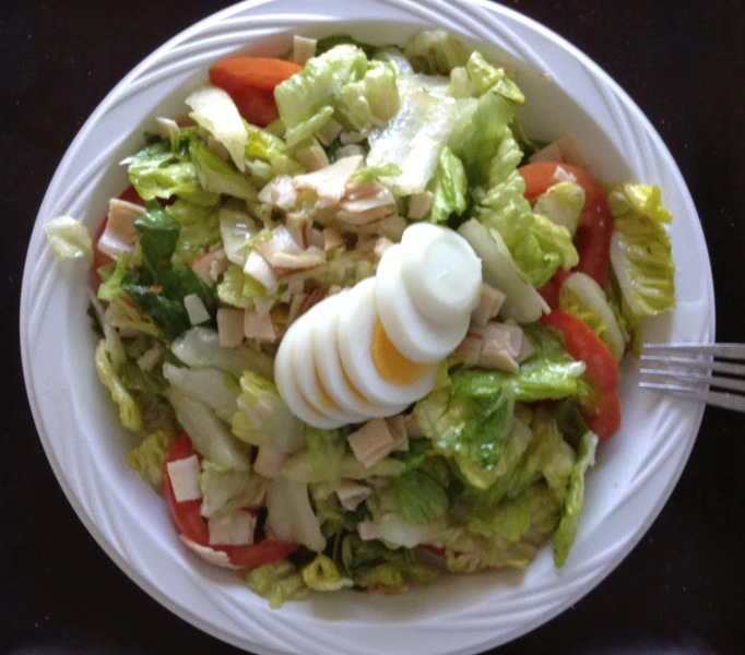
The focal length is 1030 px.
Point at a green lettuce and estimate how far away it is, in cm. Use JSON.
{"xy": [641, 254], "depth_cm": 37.4}
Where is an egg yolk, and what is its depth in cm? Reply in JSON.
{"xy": [393, 360], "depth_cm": 34.2}
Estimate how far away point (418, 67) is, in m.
0.38
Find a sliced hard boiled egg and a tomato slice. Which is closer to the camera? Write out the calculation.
Sliced hard boiled egg: at (365, 348), depth ≈ 33.8 cm
Tomato slice: at (200, 527), depth ≈ 37.9 cm
Depths: 33.8 < 37.9
Answer: sliced hard boiled egg
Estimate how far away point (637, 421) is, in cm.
37.6
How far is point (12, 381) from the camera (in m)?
0.44
